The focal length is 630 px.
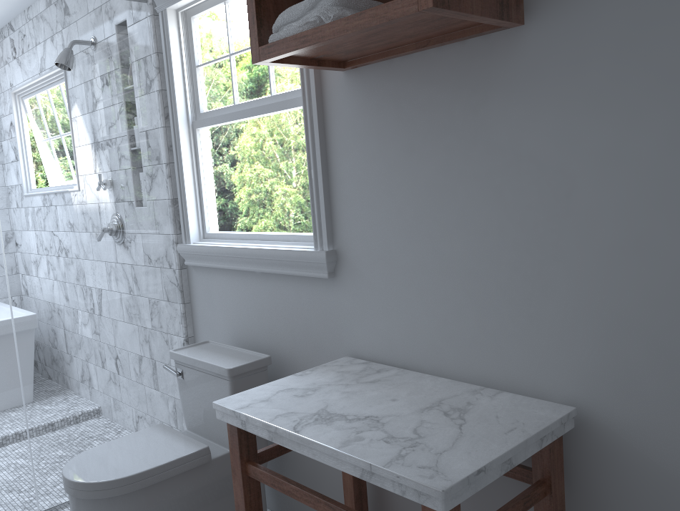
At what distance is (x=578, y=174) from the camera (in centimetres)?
151

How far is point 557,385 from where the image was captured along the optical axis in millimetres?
1626

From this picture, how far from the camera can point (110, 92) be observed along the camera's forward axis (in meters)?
6.12

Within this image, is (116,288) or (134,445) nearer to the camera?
(134,445)

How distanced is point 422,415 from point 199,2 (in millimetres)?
1938

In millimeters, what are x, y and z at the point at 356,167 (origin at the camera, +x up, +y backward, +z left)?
(285, -2041, -53)

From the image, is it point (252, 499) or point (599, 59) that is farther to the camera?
point (252, 499)

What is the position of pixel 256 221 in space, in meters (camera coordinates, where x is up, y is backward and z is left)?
(0.76, -14.12, 1.87)

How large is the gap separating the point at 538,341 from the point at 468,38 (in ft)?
2.65

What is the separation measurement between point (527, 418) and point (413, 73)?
3.24ft

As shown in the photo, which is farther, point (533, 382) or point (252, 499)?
point (252, 499)

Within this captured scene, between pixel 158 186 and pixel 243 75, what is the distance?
934 centimetres

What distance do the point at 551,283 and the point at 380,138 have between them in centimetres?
69

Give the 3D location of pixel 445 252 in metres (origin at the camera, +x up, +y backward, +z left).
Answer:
(0.01, -1.83, -0.30)

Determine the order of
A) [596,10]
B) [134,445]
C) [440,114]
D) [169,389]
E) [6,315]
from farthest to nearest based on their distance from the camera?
[6,315] → [169,389] → [134,445] → [440,114] → [596,10]

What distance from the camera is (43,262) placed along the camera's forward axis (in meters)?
5.99

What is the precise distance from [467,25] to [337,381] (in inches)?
41.9

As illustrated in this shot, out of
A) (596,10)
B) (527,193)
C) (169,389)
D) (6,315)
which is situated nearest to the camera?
(596,10)

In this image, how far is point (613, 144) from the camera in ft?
4.72

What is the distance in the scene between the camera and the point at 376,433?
1.51 metres

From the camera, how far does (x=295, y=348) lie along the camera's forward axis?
241cm

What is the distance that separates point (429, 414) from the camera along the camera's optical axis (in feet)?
5.27

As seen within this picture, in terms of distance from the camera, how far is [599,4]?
142 cm
